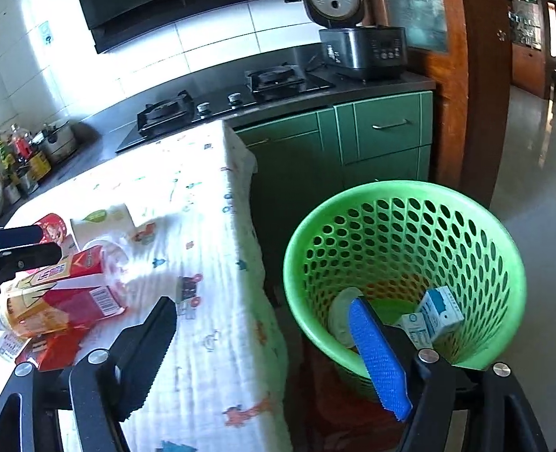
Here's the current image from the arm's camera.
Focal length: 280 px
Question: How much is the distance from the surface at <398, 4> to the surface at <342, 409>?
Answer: 1.342 meters

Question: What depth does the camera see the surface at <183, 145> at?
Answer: 0.610 meters

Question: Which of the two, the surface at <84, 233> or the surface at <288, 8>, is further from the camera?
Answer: The surface at <288, 8>

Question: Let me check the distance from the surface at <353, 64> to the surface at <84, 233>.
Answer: 0.890 meters

